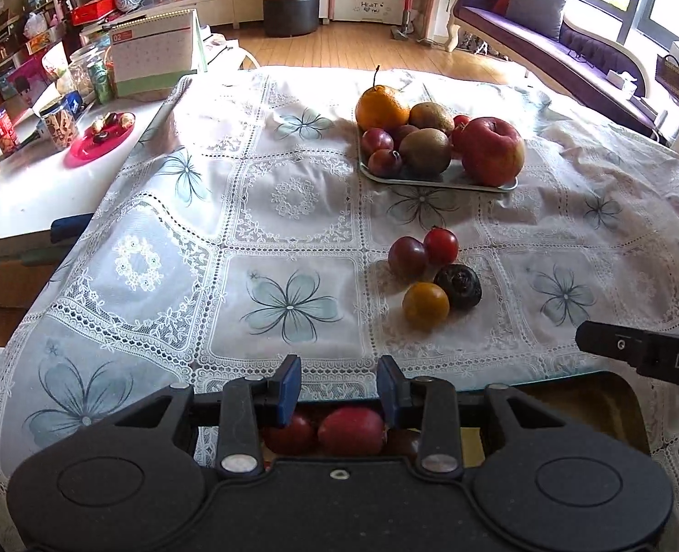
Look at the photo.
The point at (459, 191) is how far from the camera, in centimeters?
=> It's 35.6 cm away.
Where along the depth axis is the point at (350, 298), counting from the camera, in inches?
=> I'd estimate 11.6 in.
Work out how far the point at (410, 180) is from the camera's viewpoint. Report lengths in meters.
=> The point at (410, 180) sits about 0.357 m away.
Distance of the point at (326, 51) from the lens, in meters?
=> 1.742 m, roughly.
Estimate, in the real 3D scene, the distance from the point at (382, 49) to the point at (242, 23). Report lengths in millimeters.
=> I'd say 1226 mm.
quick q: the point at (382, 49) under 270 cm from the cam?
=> Yep.
